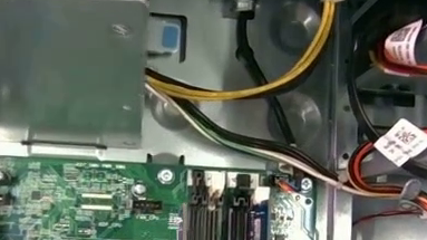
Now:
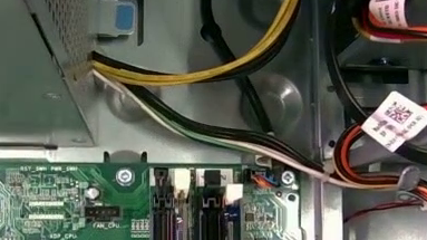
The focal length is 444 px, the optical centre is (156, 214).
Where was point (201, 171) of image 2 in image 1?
[232, 174]
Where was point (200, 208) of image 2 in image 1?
[230, 206]
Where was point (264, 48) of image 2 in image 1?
[296, 75]
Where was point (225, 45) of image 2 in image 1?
[257, 66]
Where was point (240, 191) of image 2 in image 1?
[267, 193]
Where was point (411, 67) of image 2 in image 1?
[418, 93]
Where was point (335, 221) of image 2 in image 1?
[345, 224]
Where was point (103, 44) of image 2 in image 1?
[151, 59]
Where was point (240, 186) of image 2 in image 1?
[267, 189]
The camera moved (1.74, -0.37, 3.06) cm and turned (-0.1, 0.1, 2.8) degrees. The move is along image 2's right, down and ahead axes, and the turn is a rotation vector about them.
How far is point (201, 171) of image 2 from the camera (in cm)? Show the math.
In image 1: (232, 174)
Lens distortion: small
Corrected for the turn = (232, 174) rotated by (0.1, -0.1, -2.8) degrees = (229, 170)
Disparity in x = 229 - 201 = 28 px
Pixels from centre = 229 - 156 = 73 px
Depth = (focal length * move right - pixels from centre * move ahead) / disparity = (444 * 1.74 - 73 * 3.06) / 28 = (772.56 - 223.38) / 28 = 549.18 / 28 = 19.6 cm
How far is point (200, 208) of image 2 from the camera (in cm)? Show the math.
In image 1: (230, 206)
Lens distortion: small
Corrected for the turn = (230, 206) rotated by (0.1, -0.1, -2.8) degrees = (229, 202)
Disparity in x = 229 - 200 = 29 px
Pixels from centre = 229 - 156 = 73 px
Depth = (focal length * move right - pixels from centre * move ahead) / disparity = (444 * 1.74 - 73 * 3.06) / 29 = (772.56 - 223.38) / 29 = 549.18 / 29 = 18.9 cm
